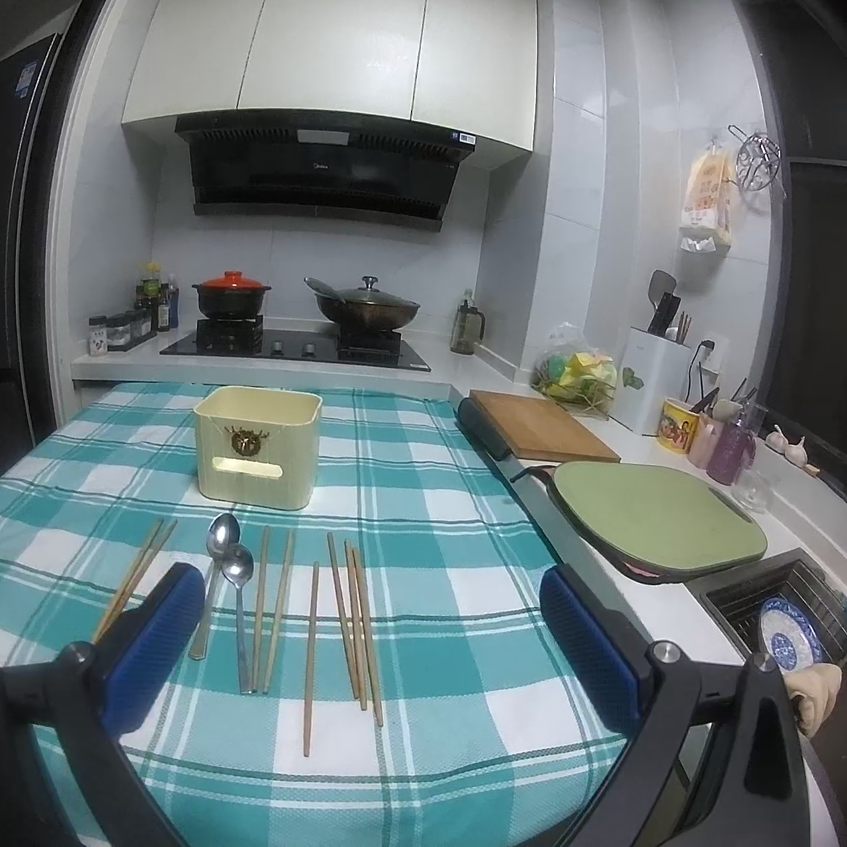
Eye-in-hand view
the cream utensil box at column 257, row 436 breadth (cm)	16
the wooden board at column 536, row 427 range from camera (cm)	71
